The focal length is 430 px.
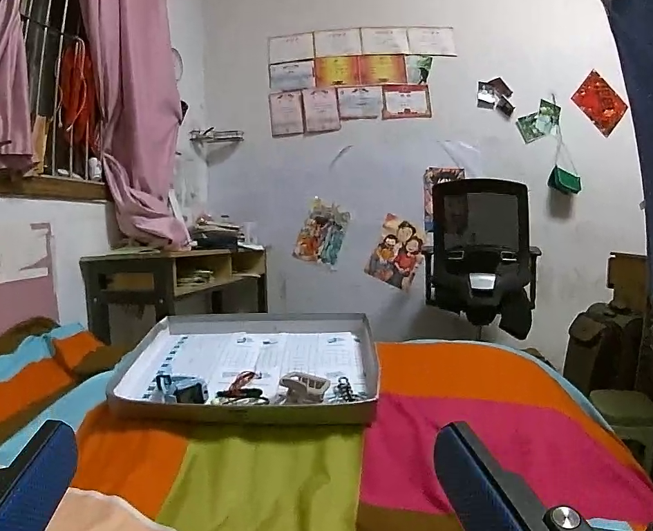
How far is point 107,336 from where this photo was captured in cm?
143.9

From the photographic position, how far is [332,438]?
0.466m

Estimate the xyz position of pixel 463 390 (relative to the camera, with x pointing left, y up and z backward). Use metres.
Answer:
(-0.192, -0.164, -0.543)

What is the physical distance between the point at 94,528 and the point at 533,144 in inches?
103.64

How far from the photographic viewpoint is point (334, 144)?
8.066 feet

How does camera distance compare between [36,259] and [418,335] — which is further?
[418,335]

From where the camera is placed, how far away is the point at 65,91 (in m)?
1.344

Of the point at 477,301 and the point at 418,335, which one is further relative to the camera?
the point at 418,335

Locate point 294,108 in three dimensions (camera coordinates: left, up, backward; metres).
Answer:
(0.167, 0.960, -2.480)

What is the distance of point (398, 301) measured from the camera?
2.445m

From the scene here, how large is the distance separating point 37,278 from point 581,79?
10.027 ft

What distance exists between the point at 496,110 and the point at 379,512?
8.002 feet

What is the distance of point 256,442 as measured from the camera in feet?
1.522

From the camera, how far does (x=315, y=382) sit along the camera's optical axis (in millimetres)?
516

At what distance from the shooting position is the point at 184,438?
18.14 inches

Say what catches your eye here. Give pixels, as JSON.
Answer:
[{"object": "dark chain", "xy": [344, 389]}]

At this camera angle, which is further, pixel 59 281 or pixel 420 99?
pixel 420 99

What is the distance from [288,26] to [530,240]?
6.469ft
